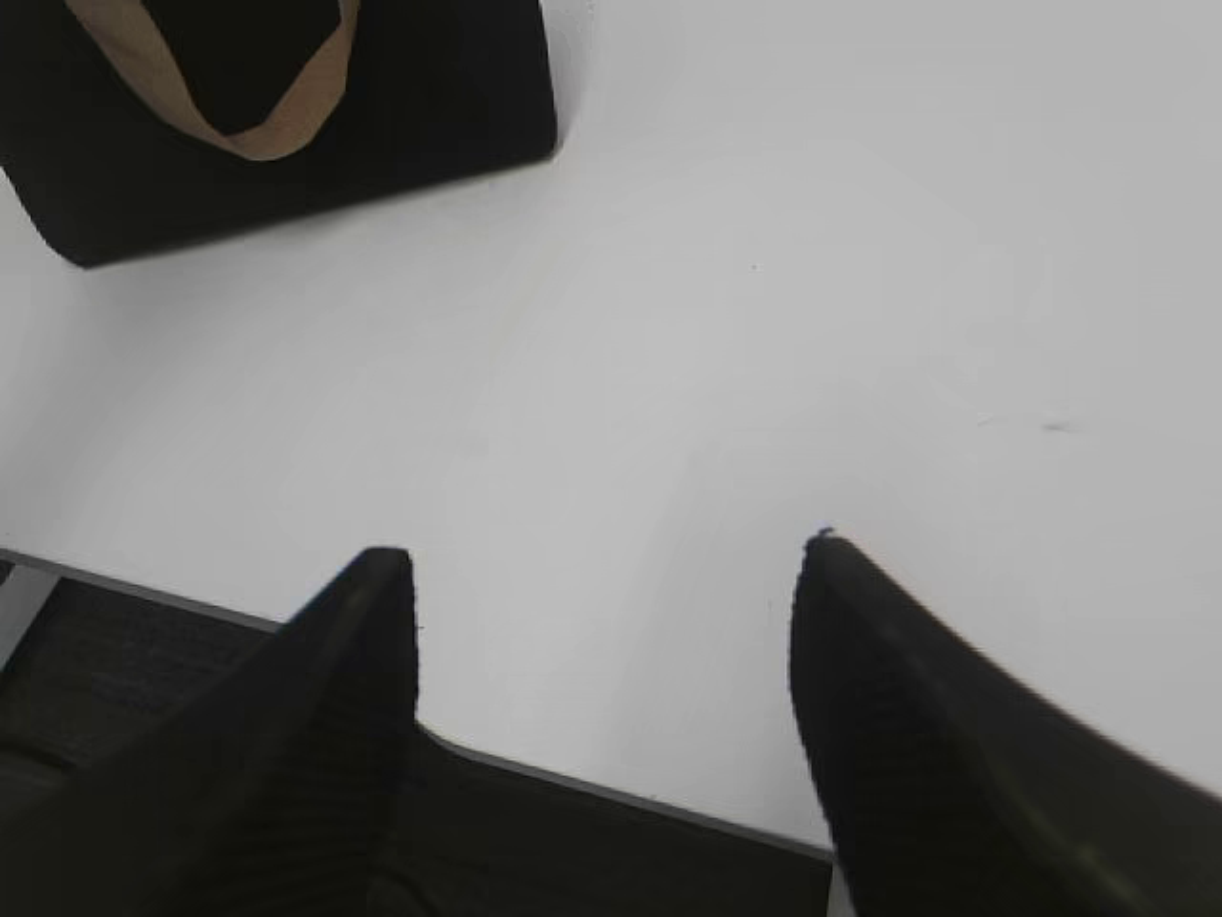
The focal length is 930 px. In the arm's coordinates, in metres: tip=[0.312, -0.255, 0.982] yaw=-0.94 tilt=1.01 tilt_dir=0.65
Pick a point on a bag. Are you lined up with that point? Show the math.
Bag: at (128, 37)
Spot straight below the gripper: (618, 888)
Error right in the picture ≈ -0.195 m
Error up in the picture ≈ 0.305 m
Picture right, in the arm's axes = (cos(yaw), sin(yaw)) = (cos(-0.94), sin(-0.94)) = (0.590, -0.808)
Picture up, in the arm's axes = (-sin(yaw), cos(yaw)) = (0.808, 0.590)
Move = error right × picture right + error up × picture up = -0.195 × (0.590, -0.808) + 0.305 × (0.808, 0.590) = (0.131, 0.338) m
Target = tip + move = (0.312, -0.255) + (0.131, 0.338) = (0.443, 0.083) m
Distance to move = √(0.131² + 0.338²) = 0.362 m
Lined up (within 0.02 m)? 0.362 ≥ 0.02, so no
